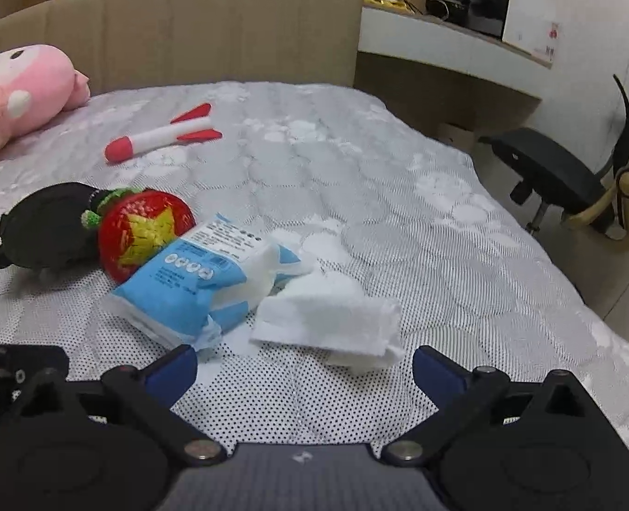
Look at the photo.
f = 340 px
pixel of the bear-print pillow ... bear-print pillow not found
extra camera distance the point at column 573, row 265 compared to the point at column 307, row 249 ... 76 centimetres
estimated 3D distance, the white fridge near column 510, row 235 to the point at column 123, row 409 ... can't see any white fridge
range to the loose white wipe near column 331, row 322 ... 20 centimetres
